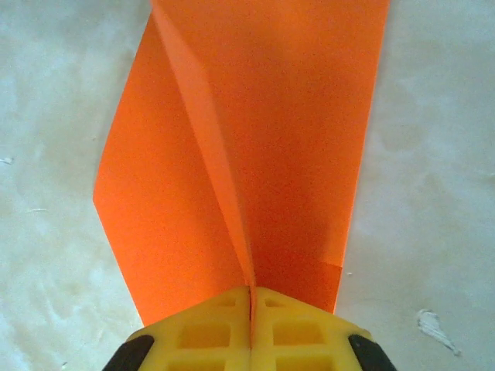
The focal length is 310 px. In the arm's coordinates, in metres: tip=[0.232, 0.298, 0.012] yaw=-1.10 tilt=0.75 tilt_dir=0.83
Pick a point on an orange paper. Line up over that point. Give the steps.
Orange paper: at (227, 179)
Going straight down, the gripper lands at: (252, 302)
Gap right in the image: about -0.009 m
Gap up in the image: about 0.040 m
Image right, in the arm's axes = (cos(yaw), sin(yaw)) = (cos(-1.10), sin(-1.10)) = (0.454, -0.891)
Image up, in the arm's axes = (-sin(yaw), cos(yaw)) = (0.891, 0.454)
Move = gap right * image right + gap up * image up = -0.009 * (0.454, -0.891) + 0.040 * (0.891, 0.454) = (0.032, 0.026) m
New position = tip + move = (0.232, 0.298) + (0.032, 0.026) = (0.264, 0.324) m
Length of the move = sqrt(0.032^2 + 0.026^2) = 0.041 m
Already lined up (within 0.02 m)? 0.041 >= 0.02, so no
